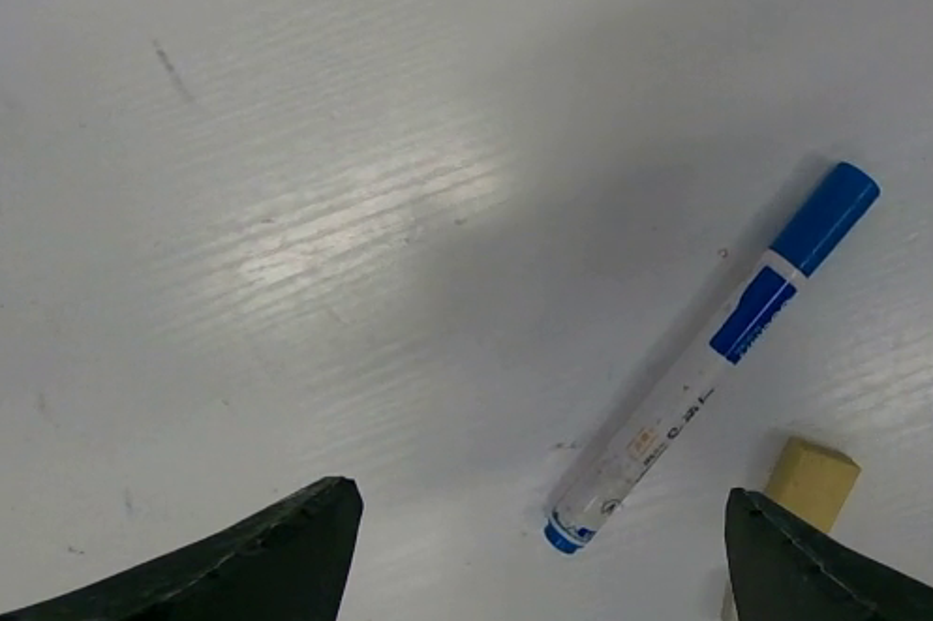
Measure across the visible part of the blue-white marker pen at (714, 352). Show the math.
Physical span ~ 14.2 cm
Opposite edges: (555, 545), (863, 173)
Span in the image = sqrt((863 - 555)**2 + (545 - 173)**2) = 483 px
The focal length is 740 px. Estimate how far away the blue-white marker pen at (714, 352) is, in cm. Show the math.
Distance = focal length * physical span / span in the image = 740 * 14.2 / 483 = 21.8 cm
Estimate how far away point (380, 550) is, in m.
0.25
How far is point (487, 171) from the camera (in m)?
0.21
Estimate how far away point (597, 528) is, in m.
0.23
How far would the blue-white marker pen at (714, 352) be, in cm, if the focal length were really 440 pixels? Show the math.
Distance = focal length * physical span / span in the image = 440 * 14.2 / 483 = 12.9 cm
